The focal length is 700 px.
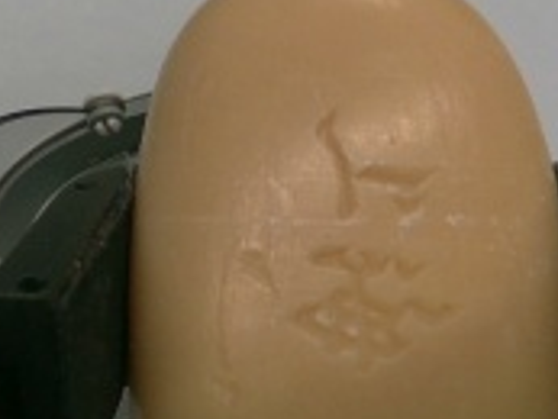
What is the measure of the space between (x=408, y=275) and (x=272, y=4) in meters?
0.039

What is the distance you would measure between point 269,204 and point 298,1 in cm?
2.8

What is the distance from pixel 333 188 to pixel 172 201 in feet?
0.062

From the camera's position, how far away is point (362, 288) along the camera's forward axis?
7.6 centimetres

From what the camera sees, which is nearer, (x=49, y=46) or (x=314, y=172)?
(x=314, y=172)

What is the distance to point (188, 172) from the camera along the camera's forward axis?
82mm

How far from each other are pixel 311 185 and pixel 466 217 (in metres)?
0.018

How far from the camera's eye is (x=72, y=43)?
24.0cm

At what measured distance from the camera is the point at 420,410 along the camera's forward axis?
73 mm

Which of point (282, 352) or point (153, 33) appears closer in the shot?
point (282, 352)

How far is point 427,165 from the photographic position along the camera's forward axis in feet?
0.263

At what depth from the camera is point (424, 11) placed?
0.088 meters

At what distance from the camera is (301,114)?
0.268 feet

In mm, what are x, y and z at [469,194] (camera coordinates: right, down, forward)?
(22, -2, 80)

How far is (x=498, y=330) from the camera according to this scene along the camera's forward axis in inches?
3.00

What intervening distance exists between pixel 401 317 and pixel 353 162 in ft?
0.059

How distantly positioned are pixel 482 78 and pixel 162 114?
4.0 cm

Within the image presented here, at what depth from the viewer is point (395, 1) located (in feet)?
0.290

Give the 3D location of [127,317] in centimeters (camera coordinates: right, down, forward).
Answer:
(-1.8, 1.3, 8.5)

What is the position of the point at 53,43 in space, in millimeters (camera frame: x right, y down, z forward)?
(-79, -58, 239)

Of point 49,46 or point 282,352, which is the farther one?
point 49,46
